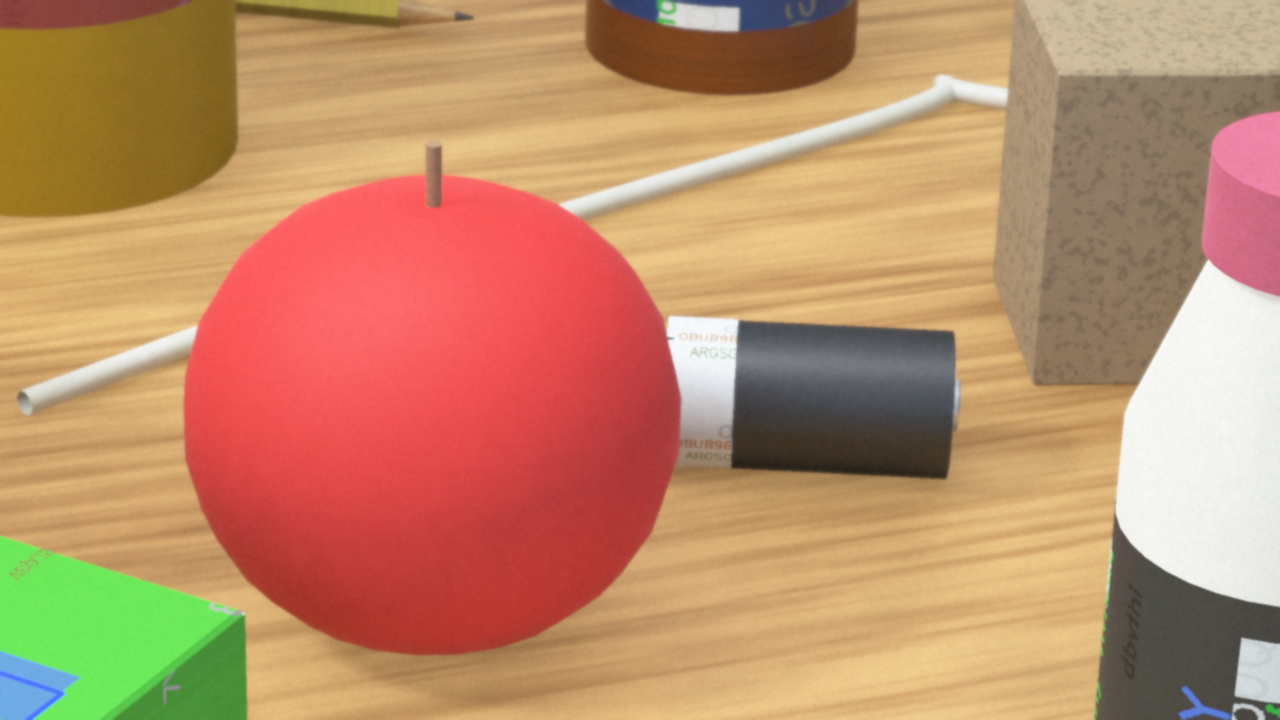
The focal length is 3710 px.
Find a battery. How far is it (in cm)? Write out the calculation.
Position in the image: (815, 397)
Edge pixels: (808, 472), (815, 324)
Size in pixels = √((815 − 808)² + (472 − 324)²) = 148 px
Physical size ≈ 2.6 cm
Distance from the camera = focal length × physical size ÷ size in pixels = 3710 × 2.6 ÷ 148 = 65.2 cm
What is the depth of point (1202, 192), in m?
0.665
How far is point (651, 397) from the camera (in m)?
0.569
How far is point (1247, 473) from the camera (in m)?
0.458
